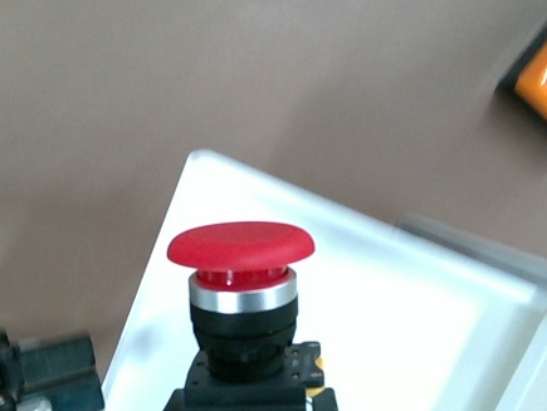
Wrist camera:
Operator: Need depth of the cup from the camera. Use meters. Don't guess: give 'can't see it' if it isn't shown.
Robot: can't see it
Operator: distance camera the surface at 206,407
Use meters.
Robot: The surface at 206,407 sits about 0.128 m away.
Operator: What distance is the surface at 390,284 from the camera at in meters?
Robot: The depth is 0.301 m.
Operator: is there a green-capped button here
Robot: no
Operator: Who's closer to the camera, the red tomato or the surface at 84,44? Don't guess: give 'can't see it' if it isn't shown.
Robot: can't see it
